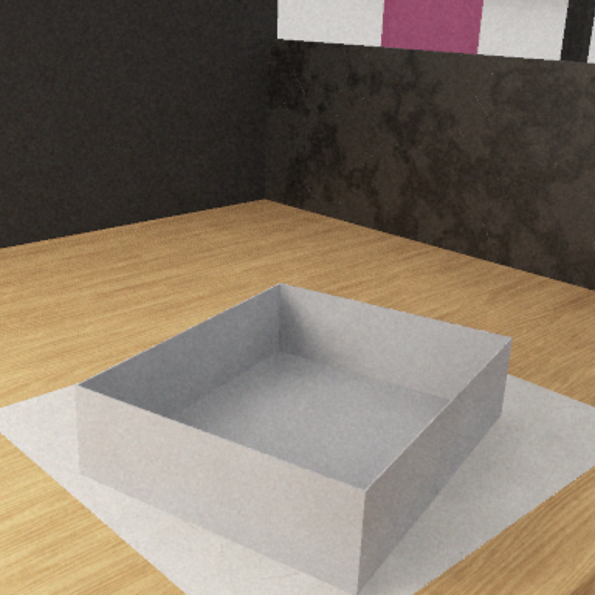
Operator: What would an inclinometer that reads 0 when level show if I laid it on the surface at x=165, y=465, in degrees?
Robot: 90 deg.
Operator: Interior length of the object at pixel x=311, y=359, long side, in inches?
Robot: 12.2 inches.
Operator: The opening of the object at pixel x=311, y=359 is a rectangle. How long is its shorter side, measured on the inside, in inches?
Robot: 10.0 inches.
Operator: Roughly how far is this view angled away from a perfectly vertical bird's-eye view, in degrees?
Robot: 70 deg.
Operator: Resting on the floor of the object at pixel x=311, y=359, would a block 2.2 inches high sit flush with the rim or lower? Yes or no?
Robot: Yes.
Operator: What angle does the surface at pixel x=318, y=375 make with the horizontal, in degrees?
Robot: 0 deg.
